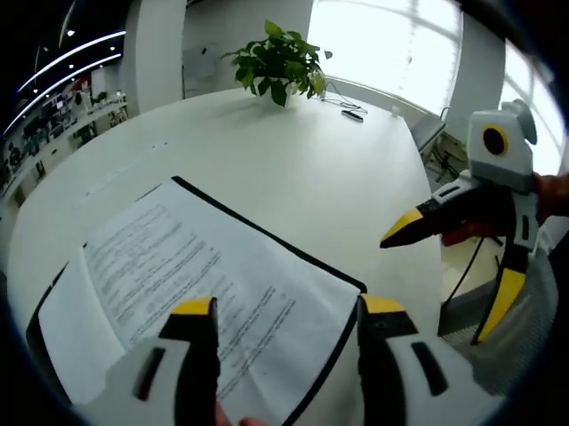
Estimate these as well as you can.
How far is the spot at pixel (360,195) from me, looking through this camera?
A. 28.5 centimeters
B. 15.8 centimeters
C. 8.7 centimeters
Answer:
A.
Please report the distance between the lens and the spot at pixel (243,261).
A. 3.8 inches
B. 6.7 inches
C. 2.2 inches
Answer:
B.
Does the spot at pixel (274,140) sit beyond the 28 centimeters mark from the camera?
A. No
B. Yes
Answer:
B.
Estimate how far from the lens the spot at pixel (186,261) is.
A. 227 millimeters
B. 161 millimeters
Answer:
B.
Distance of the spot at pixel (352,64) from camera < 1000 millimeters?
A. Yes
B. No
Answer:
B.
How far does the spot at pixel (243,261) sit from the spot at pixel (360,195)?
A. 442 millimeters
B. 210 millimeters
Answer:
B.
